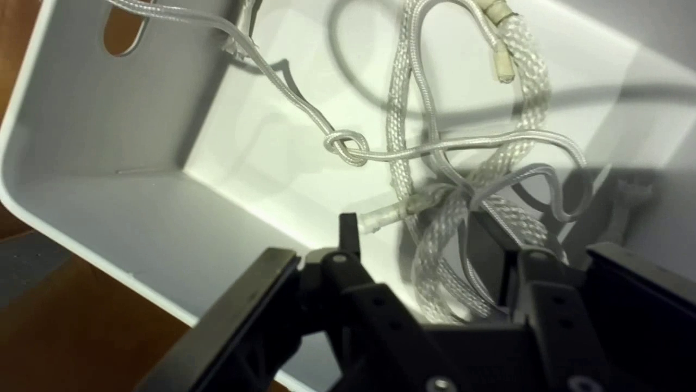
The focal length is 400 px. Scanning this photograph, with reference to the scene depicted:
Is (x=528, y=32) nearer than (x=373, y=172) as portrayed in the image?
Yes

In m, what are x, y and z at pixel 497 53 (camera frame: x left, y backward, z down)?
(-0.114, -0.302, -0.108)

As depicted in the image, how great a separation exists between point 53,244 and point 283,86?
0.226 m

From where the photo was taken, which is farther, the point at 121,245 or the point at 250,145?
the point at 250,145

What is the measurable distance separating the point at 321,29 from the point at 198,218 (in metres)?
0.185

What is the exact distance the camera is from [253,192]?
1.199 feet

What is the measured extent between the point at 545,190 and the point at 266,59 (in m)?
0.257

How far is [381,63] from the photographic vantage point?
1.079ft

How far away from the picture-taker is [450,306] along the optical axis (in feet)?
1.107

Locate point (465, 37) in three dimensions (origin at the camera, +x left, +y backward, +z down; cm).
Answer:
(-9.2, -31.2, -12.4)

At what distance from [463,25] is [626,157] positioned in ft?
0.528

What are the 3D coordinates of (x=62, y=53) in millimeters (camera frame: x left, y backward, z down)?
(156, -218, -78)

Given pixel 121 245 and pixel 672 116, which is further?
pixel 672 116

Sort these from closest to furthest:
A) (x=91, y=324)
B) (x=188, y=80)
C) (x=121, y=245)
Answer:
1. (x=121, y=245)
2. (x=91, y=324)
3. (x=188, y=80)

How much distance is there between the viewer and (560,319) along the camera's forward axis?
0.088 metres

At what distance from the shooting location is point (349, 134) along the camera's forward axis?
0.340 metres

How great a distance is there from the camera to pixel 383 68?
32.9 cm

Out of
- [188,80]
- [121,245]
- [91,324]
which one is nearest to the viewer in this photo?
[121,245]

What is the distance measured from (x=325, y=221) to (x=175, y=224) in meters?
0.126

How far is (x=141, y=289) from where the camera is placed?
0.214m

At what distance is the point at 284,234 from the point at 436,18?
8.72 inches

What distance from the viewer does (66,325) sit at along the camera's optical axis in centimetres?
27.0

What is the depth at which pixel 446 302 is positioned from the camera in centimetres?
33.6
